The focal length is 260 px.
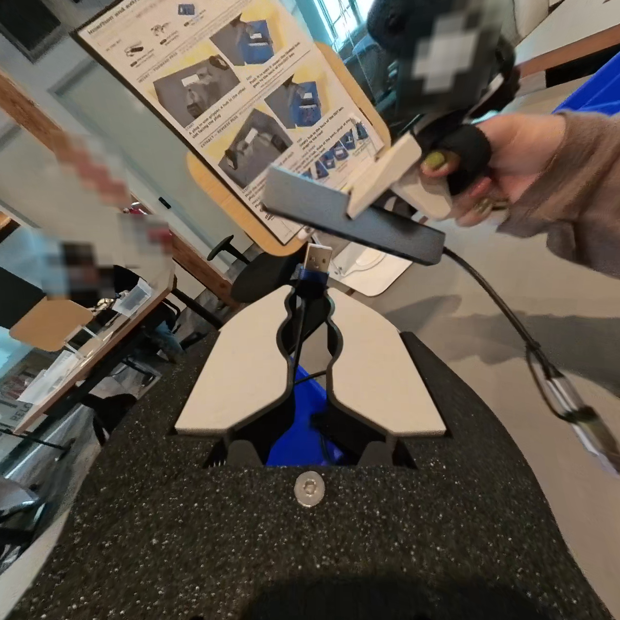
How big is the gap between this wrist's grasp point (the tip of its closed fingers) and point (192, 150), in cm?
40.4

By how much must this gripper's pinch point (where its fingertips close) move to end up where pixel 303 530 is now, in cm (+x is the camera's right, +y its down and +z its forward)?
(0.0, 4.7, -10.0)

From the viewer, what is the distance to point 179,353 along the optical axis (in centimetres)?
206.7

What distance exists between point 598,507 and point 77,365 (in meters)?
2.231

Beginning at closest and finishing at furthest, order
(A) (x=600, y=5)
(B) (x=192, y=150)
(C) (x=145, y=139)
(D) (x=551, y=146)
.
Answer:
(D) (x=551, y=146), (B) (x=192, y=150), (A) (x=600, y=5), (C) (x=145, y=139)

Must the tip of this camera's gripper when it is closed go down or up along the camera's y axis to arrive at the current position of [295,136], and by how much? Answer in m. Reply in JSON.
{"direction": "up", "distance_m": 0.291}

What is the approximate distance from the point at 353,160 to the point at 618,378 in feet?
1.534

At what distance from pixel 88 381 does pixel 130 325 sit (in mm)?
480

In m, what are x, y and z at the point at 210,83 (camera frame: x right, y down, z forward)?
(-0.158, -0.359, 0.412)

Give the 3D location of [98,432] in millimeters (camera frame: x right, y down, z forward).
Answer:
(-1662, 968, 2049)

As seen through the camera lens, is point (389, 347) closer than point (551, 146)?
Yes

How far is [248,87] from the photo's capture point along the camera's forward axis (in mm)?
424

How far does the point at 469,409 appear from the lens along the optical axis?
0.068 metres

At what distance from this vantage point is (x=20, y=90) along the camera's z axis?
1627 millimetres

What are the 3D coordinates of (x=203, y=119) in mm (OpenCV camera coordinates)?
(-168, -300, 410)

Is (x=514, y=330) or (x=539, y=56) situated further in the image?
(x=539, y=56)

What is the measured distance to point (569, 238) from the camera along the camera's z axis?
0.193 m

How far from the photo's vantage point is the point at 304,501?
5.0 centimetres

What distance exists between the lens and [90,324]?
1.615 metres

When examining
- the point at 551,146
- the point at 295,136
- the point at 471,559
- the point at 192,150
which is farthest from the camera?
the point at 295,136

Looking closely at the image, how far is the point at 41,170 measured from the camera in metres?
2.716

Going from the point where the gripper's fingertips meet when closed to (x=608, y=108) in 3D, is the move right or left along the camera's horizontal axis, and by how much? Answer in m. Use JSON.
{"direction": "right", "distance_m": 0.363}

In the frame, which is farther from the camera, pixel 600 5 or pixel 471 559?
pixel 600 5

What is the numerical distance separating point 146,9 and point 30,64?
356.6cm

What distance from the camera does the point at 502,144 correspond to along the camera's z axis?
0.574 ft

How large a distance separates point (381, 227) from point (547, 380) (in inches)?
8.62

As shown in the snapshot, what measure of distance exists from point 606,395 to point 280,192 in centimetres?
32.8
